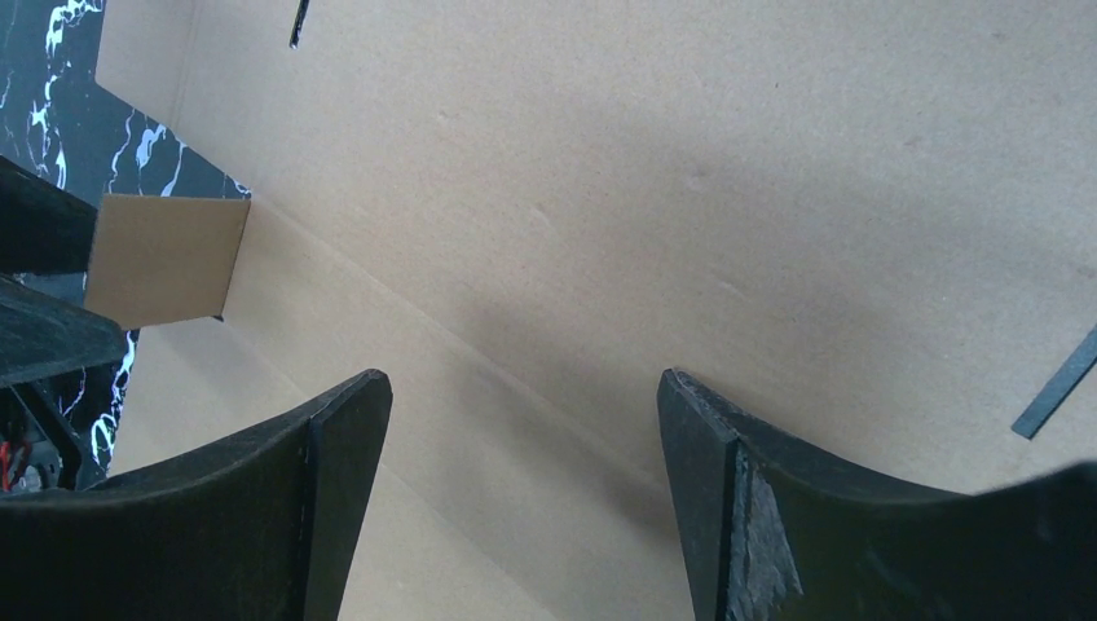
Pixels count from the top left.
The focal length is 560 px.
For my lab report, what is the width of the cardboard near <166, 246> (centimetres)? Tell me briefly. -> The real-world width of the cardboard near <166, 246> is close to 5.2cm.
